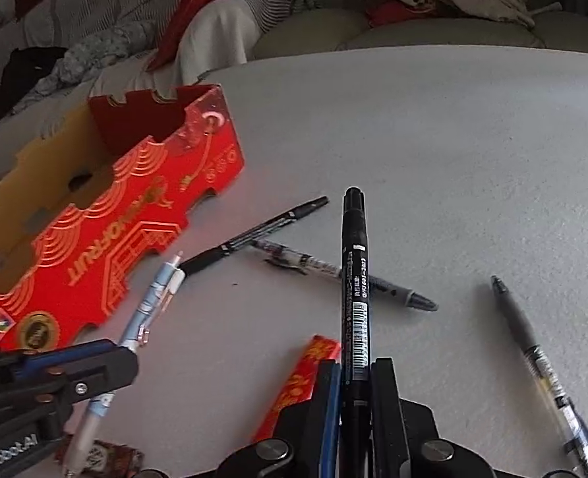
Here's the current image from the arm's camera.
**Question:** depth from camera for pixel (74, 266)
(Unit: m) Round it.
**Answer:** about 0.25 m

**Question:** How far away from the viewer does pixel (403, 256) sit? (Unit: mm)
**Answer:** about 261 mm

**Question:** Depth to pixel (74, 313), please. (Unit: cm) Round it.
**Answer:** about 26 cm

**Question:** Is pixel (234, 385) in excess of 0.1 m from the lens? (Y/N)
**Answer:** Y

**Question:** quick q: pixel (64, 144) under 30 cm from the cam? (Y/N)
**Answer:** N

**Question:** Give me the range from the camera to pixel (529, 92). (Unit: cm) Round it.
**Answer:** about 39 cm

